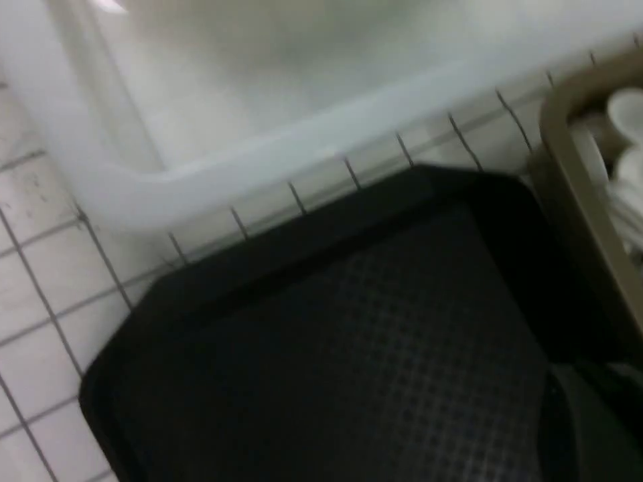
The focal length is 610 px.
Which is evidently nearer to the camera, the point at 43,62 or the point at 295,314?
the point at 43,62

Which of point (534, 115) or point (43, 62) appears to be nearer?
point (43, 62)

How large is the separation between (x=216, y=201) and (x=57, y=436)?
200 mm

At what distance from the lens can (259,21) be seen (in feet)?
1.327

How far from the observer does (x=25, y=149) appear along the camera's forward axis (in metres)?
0.377

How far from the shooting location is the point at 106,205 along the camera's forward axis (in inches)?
9.33

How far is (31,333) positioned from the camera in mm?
362

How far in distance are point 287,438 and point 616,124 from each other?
269mm

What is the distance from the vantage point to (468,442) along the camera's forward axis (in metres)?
0.381

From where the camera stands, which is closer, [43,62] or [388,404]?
[43,62]

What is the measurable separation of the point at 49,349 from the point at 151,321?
0.064m

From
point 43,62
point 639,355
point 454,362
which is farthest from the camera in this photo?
point 454,362

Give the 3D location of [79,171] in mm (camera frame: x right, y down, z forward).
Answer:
(-91, -26, 238)

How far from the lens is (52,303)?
14.40 inches

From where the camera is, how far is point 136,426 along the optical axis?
0.360 m

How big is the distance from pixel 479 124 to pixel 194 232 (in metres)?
0.204

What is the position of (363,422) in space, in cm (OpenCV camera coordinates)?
(2.6, 11.3, 37.5)

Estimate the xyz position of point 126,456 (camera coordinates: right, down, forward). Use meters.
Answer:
(-0.110, 0.123, 0.354)

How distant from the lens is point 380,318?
1.264 ft

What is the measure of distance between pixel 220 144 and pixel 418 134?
131mm

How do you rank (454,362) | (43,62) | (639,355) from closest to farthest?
(43,62) < (639,355) < (454,362)

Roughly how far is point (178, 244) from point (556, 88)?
237 mm

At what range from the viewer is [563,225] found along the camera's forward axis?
14.82 inches
